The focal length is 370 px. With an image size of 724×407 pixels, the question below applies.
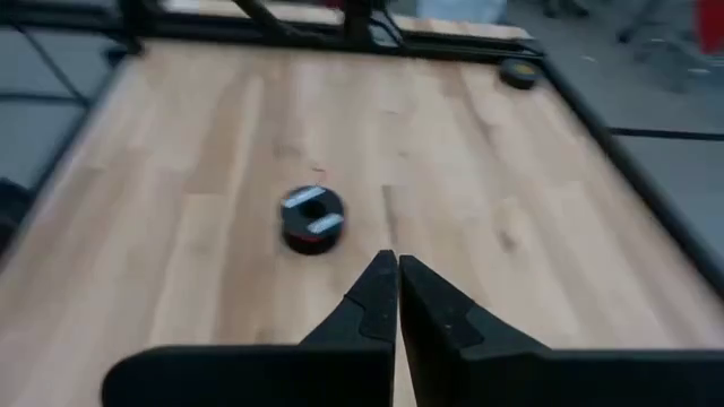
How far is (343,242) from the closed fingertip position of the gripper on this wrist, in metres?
0.284

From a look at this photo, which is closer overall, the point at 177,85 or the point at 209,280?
the point at 209,280

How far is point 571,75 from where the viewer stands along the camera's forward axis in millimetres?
2384

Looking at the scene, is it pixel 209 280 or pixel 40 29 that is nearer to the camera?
pixel 209 280

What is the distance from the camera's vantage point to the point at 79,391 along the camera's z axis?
272mm

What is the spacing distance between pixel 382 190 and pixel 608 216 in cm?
29.6

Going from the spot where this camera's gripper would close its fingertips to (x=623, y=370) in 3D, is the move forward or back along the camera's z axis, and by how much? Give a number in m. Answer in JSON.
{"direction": "back", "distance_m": 0.074}

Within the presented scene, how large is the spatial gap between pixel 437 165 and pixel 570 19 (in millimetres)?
3341

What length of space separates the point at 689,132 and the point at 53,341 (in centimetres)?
285.2

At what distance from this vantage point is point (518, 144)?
546 mm

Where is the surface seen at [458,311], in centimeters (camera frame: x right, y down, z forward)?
(1.8, 2.0, 6.9)

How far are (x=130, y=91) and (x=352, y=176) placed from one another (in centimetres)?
34.0

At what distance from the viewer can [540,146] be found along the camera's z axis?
54.9 centimetres

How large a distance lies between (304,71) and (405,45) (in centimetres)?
19.7

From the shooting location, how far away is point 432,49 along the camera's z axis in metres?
0.674

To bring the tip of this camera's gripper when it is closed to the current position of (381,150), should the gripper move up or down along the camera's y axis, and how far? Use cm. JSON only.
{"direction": "up", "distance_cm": 9.3}

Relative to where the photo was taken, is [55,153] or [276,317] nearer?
[276,317]

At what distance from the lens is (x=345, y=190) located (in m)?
0.439

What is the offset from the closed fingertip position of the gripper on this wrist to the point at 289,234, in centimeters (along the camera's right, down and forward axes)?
(-8.9, 1.2, 27.7)

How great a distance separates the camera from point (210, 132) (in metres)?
0.474

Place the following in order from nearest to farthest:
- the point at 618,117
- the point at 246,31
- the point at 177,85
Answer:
1. the point at 177,85
2. the point at 246,31
3. the point at 618,117

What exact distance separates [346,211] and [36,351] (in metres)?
0.293

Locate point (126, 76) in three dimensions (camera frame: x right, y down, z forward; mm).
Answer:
(-346, -189, 528)

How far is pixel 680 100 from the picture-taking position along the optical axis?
2.349 m

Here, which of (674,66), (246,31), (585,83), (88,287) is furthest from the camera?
(674,66)

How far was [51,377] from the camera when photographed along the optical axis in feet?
0.905

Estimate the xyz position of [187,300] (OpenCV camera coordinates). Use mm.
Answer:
(-159, 85, 327)
